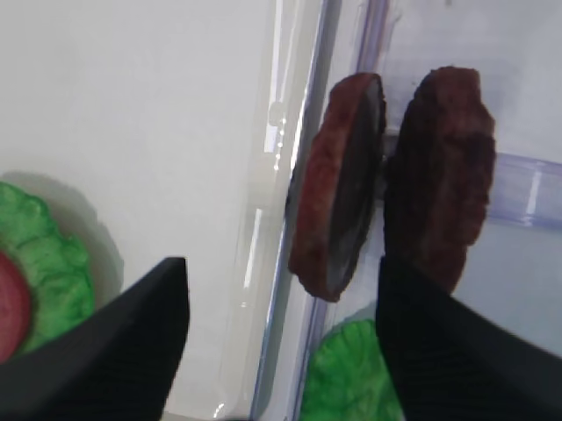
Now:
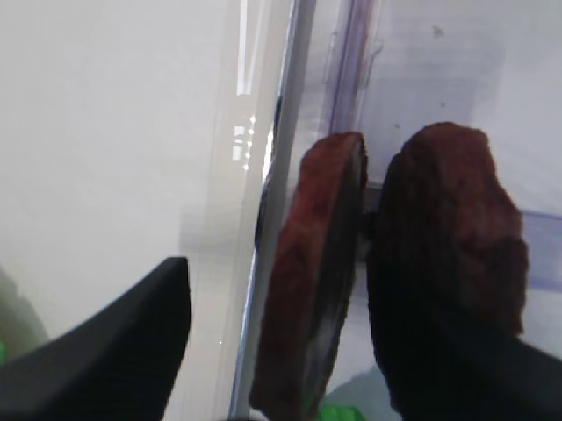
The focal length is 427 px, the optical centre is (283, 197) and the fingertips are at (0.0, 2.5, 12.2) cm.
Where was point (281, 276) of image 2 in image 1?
[313, 169]
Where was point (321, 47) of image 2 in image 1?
[350, 17]
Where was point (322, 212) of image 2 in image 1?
[345, 120]
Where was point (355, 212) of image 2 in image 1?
[374, 153]
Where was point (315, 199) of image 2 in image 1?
[340, 111]
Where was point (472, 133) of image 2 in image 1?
[466, 70]
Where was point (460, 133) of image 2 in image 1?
[456, 71]
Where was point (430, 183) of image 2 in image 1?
[431, 110]
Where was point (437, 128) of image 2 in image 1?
[440, 70]
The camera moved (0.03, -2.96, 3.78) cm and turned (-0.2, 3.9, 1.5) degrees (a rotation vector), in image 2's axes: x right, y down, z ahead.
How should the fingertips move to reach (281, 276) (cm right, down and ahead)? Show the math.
Match in image 1: (313, 169)
Lens distortion: small
Corrected for the turn = (313, 169) rotated by (0.2, -3.9, -1.5) degrees = (283, 167)
Parallax in y = 167 − 276 = -109 px
Pixels from centre = 167 − 197 = -30 px
Depth = (focal length × move down − pixels from centre × move ahead) / parallax = (427 × (-2.96) − (-30) × 3.78) / (-109) = (-1263.92 − (-113.4)) / (-109) = -1150.52 / (-109) = 10.6 cm
Right of the camera = (x − centre x) × depth / focal length = (281 − 283) × 10.6 / 427 = 0.0 cm
Down from the camera = (y − centre y) × depth / focal length = (276 − 197) × 10.6 / 427 = 2.0 cm
From the fingertips = (right, down, depth) − fingertips = (0.0, 2.0, 10.6) − (0.0, 2.5, 12.2) = (0.0, -0.5, -1.6) cm
If I closed now, would that point be between the fingertips? maybe
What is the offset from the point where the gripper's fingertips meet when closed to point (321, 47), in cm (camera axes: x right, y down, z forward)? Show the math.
Match in image 1: (350, 17)
Lens distortion: small
Corrected for the turn = (350, 17) rotated by (0.2, -3.9, -1.5) degrees = (316, 15)
Parallax in y = 15 − 47 = -32 px
Pixels from centre = 15 − 197 = -182 px
Depth = (focal length × move down − pixels from centre × move ahead) / parallax = (427 × (-2.96) − (-182) × 3.78) / (-32) = (-1263.92 − (-687.96)) / (-32) = -575.96 / (-32) = 18.0 cm
Right of the camera = (x − centre x) × depth / focal length = (321 − 283) × 18.0 / 427 = 1.6 cm
Down from the camera = (y − centre y) × depth / focal length = (47 − 197) × 18.0 / 427 = -6.3 cm
From the fingertips = (right, down, depth) − fingertips = (1.6, -6.3, 18.0) − (0.0, 2.5, 12.2) = (1.6, -8.8, 5.8) cm
If I closed now, would that point be between the fingertips? no
